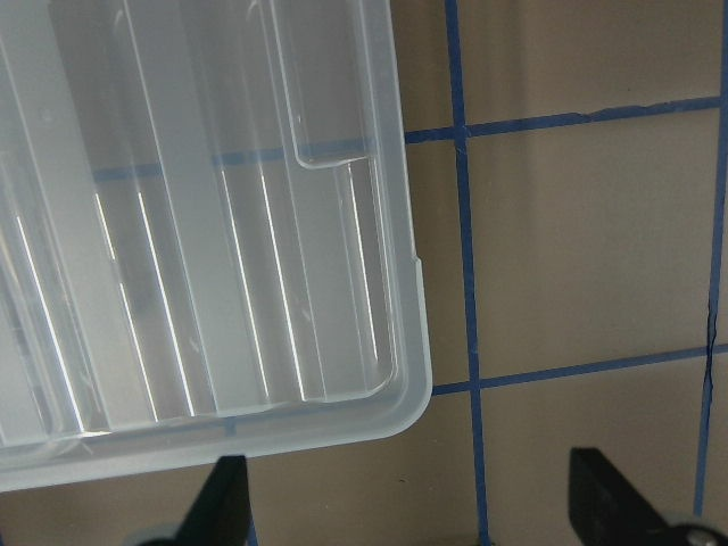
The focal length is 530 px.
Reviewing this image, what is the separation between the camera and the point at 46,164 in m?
0.42

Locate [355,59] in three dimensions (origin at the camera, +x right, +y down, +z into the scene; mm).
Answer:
(-9, -171, 425)

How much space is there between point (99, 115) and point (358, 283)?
0.25 m

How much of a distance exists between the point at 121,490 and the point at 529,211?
1.543ft

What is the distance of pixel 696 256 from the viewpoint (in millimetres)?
496

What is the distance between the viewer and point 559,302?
0.50 m

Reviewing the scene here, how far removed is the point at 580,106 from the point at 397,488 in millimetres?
401

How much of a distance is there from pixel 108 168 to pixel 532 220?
0.36 meters

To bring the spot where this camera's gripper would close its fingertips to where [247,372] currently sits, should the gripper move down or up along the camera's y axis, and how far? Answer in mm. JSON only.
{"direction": "down", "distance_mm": 35}

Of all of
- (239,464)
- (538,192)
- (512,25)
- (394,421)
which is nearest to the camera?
(239,464)

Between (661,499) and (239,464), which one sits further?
(661,499)

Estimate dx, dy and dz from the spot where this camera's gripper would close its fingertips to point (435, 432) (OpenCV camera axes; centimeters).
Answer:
(5.6, 10.1, 36.4)

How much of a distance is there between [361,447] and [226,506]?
419 mm

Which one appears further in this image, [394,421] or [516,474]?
[516,474]

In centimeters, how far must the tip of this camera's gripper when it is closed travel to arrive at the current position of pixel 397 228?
16.0

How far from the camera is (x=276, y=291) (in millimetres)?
473

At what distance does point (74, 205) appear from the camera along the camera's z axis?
1.425ft

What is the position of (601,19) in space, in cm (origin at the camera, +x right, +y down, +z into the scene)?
(19.3, -20.8, 43.3)

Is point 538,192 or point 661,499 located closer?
point 538,192

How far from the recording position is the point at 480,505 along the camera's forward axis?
552 mm

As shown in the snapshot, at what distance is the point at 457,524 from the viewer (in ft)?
1.82

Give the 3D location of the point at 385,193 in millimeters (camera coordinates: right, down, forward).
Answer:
(10, -44, 291)

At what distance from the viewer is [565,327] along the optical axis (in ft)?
1.66

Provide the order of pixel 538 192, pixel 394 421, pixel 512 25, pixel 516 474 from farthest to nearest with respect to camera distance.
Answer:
pixel 516 474
pixel 538 192
pixel 512 25
pixel 394 421

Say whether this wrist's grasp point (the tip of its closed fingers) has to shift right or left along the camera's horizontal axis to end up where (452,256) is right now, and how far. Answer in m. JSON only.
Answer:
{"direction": "right", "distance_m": 0.066}

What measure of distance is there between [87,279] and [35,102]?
145mm

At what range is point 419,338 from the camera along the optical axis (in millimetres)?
314
